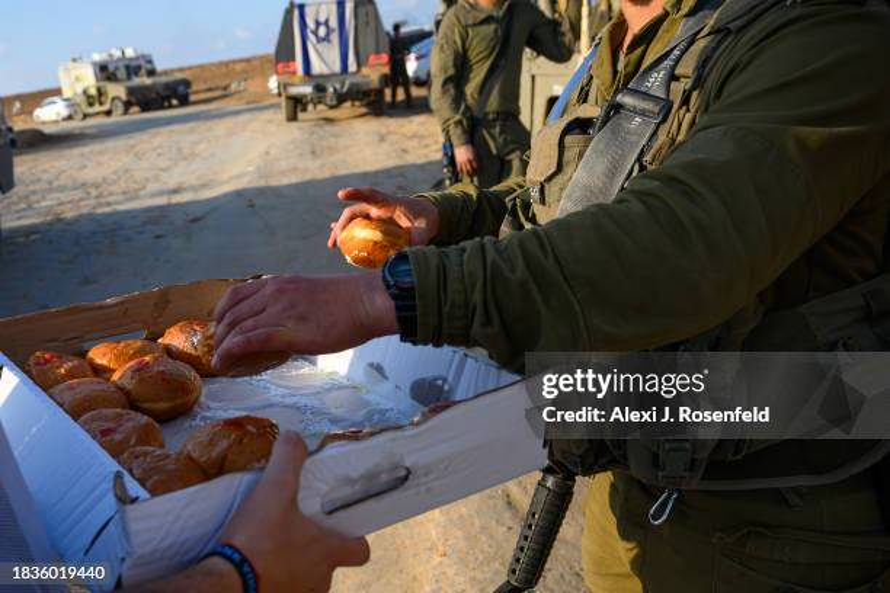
Q1. Is it the wristwatch located at [402, 294] or the glazed doughnut located at [231, 444] that's farther from the camera?
A1. glazed doughnut

